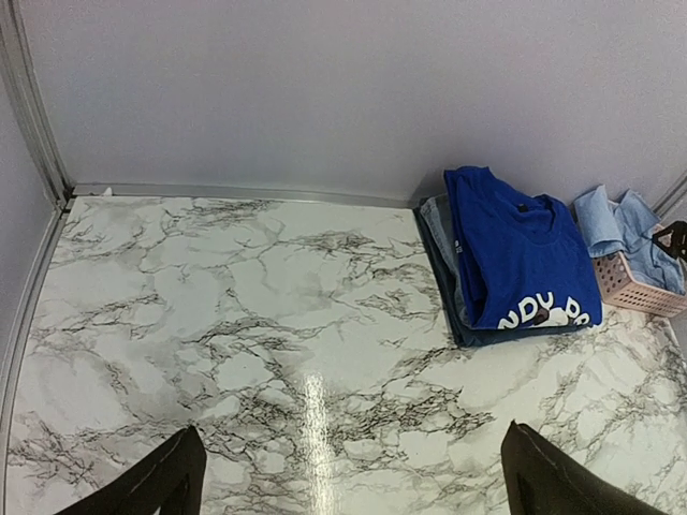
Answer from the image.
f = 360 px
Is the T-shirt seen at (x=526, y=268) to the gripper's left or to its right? Right.
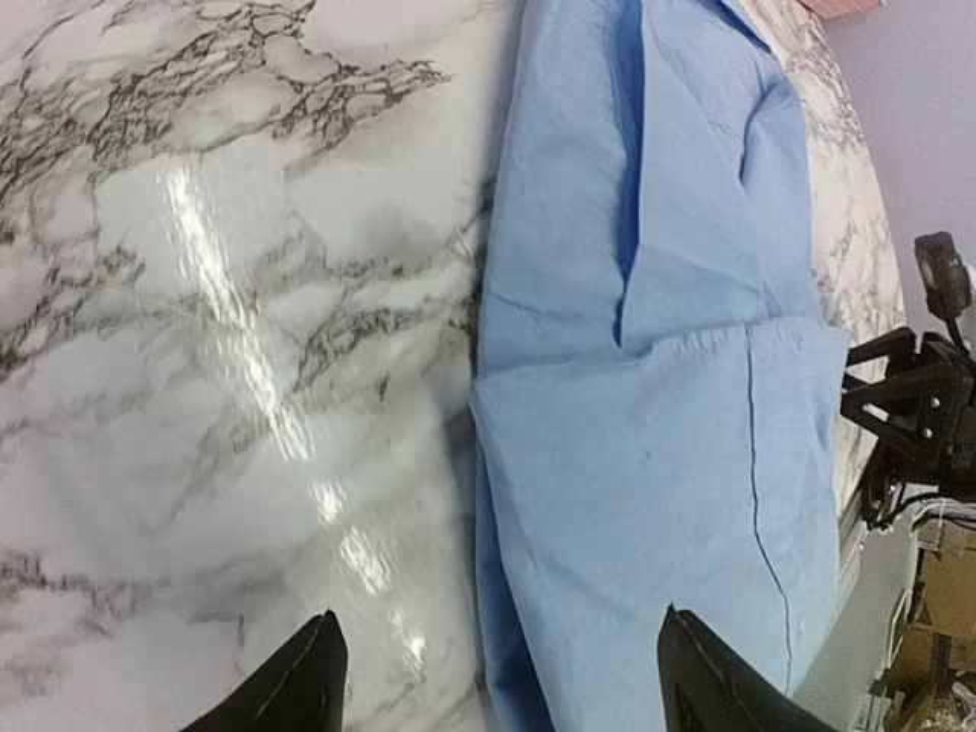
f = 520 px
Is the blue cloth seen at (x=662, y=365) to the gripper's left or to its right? Right.
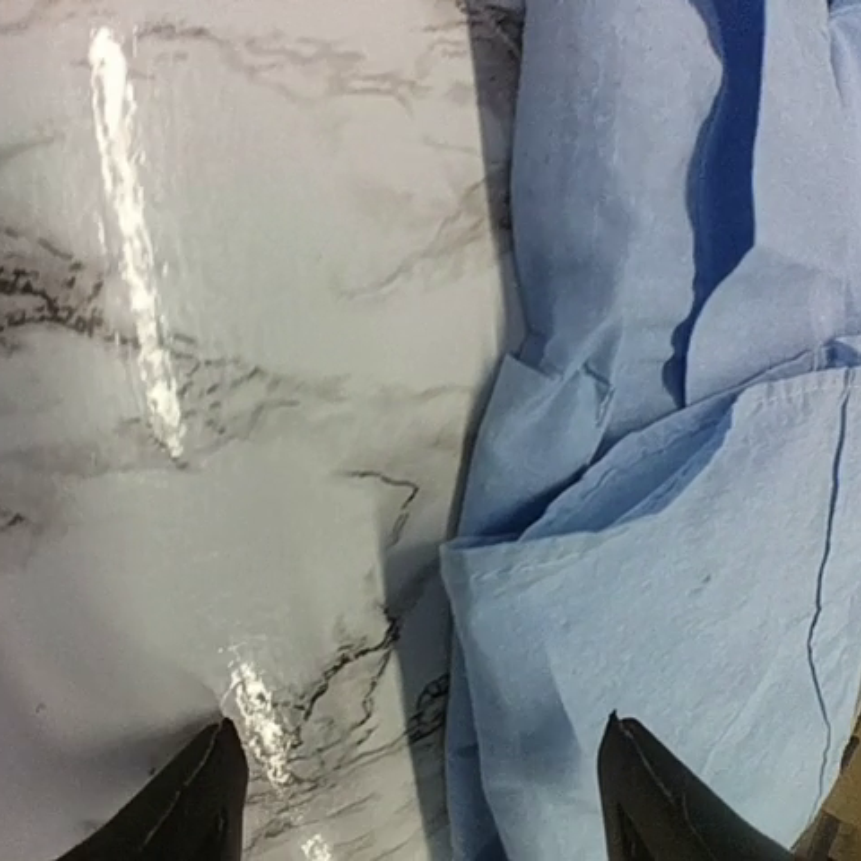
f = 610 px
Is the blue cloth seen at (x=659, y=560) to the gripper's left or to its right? Right.
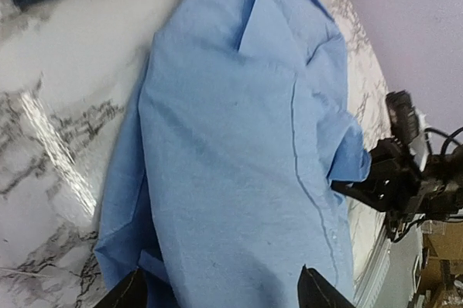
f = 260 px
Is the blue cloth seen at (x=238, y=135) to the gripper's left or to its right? Right.
